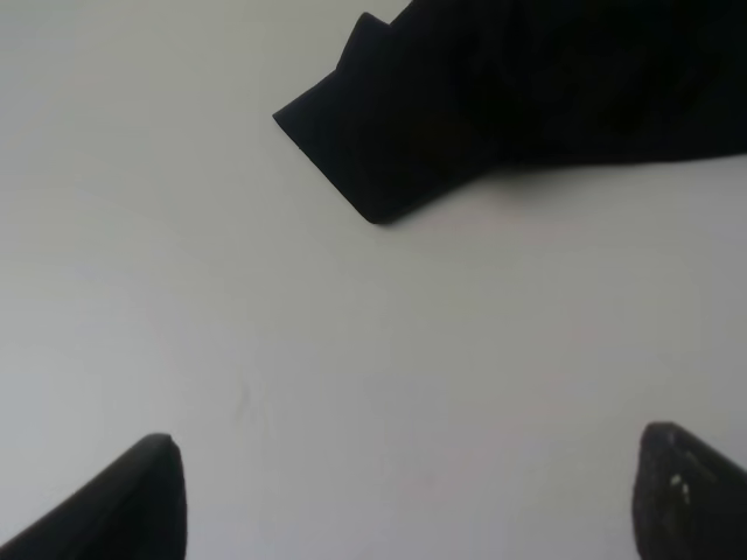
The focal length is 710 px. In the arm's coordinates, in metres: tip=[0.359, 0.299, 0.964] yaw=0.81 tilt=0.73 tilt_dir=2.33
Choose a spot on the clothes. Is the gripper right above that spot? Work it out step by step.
Clothes: at (385, 140)
Where the gripper would land: (363, 503)
Error right in the picture ≈ 0.013 m
Error up in the picture ≈ 0.203 m
Picture right, in the arm's axes = (cos(yaw), sin(yaw)) = (cos(0.81), sin(0.81)) = (0.689, 0.724)
Picture up, in the arm's axes = (-sin(yaw), cos(yaw)) = (-0.724, 0.689)
Move = error right × picture right + error up × picture up = 0.013 × (0.689, 0.724) + 0.203 × (-0.724, 0.689) = (-0.138, 0.149) m
Goal = tip + move = (0.359, 0.299) + (-0.138, 0.149) = (0.221, 0.448) m
Distance to move = √((-0.138)² + 0.149²) = 0.203 m
Lined up (within 0.02 m)? 0.203 ≥ 0.02, so no
